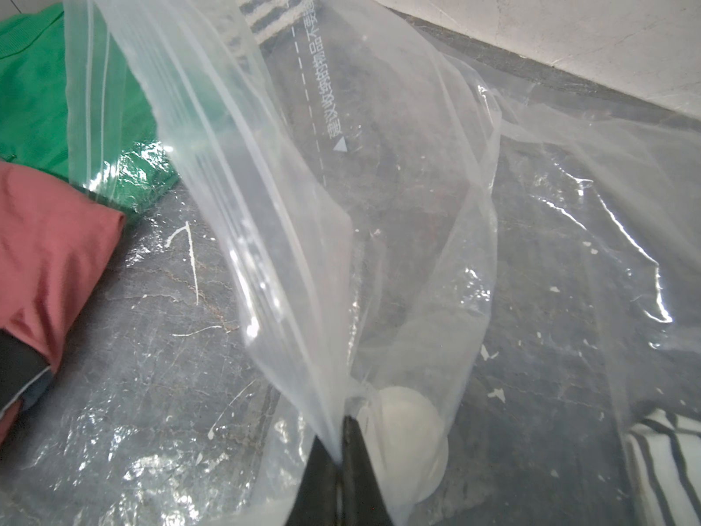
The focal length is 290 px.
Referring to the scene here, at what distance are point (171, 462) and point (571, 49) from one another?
1.723 ft

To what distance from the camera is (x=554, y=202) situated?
0.847 ft

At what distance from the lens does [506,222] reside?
0.247m

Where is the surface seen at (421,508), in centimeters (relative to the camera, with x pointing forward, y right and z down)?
(16.3, 3.9, 12.6)

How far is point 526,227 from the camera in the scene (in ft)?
0.805

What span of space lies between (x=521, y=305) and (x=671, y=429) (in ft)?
0.349

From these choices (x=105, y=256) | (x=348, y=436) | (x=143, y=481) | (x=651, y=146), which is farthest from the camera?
(x=651, y=146)

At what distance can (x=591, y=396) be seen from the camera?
0.193 meters

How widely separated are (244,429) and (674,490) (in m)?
0.252

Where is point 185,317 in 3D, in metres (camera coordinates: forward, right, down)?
(0.201, -0.114, 0.035)

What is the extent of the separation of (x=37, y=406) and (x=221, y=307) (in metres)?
0.116

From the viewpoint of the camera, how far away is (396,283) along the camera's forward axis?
0.218 m

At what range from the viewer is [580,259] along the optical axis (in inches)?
9.26

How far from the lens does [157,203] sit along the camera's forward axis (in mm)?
239

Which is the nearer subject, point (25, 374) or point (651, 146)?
point (25, 374)

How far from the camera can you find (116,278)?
0.690 ft

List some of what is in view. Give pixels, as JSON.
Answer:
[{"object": "vacuum bag", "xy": [285, 191]}]
